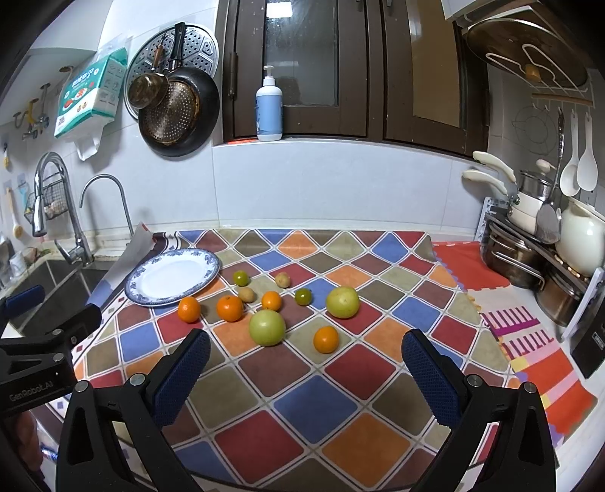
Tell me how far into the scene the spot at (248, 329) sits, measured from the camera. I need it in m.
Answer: 0.293 m
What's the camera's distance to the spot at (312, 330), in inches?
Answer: 12.7 in
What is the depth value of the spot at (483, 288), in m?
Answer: 0.399 m
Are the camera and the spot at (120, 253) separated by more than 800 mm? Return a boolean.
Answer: false
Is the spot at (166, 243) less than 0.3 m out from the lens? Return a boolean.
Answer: false
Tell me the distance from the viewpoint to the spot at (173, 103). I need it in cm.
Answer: 35.9 cm
